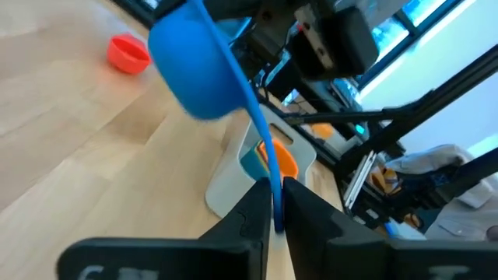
### The red cup seen at [128, 54], left of the hand or right of it? Format: JSON
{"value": "left"}

### by how far is the red cup seen at [128, 54] above or below the gripper axis in the wrist cam image
In mm, please. No need to be exact. Format: JSON Use signs: + is down.
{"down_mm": -51}

### What's the distance from my viewpoint to the red cup seen at [128, 54], in mm? No need to be exact. Format: JSON
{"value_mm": 384}

